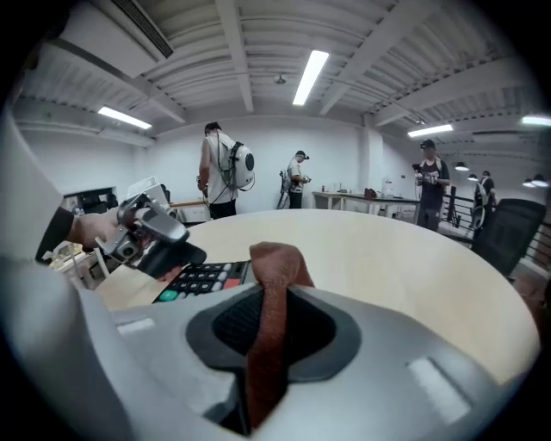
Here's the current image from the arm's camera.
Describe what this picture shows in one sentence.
A fisheye view of a white-walled room with a round pale table in front, a dark keypad-like device on it, and several people standing in the background, some wearing backpacks.
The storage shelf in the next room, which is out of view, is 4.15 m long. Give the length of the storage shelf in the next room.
The storage shelf is 4.15 m long.
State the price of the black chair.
Can't tell from the photo.
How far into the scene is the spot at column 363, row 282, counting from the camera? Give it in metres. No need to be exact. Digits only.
0.2
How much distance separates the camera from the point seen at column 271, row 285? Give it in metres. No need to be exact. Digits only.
0.1
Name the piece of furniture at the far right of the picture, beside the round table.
A black chair.
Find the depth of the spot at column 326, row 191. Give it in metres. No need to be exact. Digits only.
3.1
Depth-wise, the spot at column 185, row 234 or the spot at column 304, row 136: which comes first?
spot at column 185, row 234
